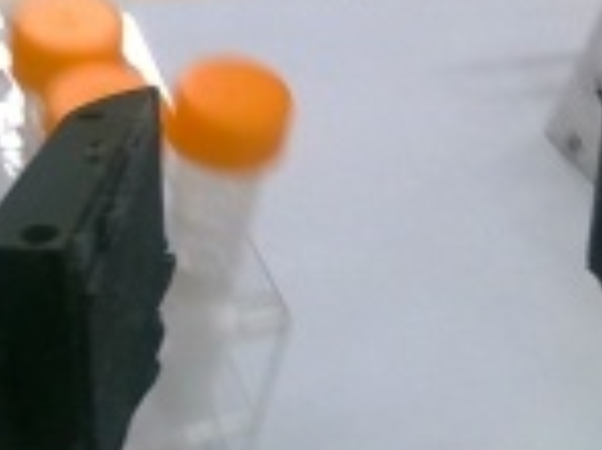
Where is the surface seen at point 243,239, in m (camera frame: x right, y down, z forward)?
(-0.011, 0.003, 0.176)

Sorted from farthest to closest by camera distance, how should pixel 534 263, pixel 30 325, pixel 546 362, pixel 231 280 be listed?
pixel 534 263 → pixel 546 362 → pixel 231 280 → pixel 30 325

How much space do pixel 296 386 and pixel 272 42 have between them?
0.586 feet

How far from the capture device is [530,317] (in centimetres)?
30.1

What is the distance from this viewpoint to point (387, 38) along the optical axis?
408 mm

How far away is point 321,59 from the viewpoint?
1.260 feet

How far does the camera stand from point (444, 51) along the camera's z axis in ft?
1.34

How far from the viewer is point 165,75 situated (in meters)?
0.35

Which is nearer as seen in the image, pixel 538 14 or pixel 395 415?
pixel 395 415

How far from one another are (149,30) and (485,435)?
217 mm

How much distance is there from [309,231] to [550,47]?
19.4cm

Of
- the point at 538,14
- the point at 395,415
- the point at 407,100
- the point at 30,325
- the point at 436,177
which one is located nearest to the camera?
the point at 30,325

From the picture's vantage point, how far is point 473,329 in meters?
0.29

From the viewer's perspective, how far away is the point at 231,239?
0.17 metres

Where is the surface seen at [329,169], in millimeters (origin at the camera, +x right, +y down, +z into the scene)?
(11, -21, 333)

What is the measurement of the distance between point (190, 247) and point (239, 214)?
0.043ft

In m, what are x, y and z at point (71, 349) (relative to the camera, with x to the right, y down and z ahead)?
(-0.019, 0.010, 0.075)

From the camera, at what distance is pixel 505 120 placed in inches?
14.96

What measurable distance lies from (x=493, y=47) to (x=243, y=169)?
0.30 meters

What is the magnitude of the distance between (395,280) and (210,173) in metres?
0.15

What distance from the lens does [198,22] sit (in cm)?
38.5

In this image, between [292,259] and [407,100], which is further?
[407,100]
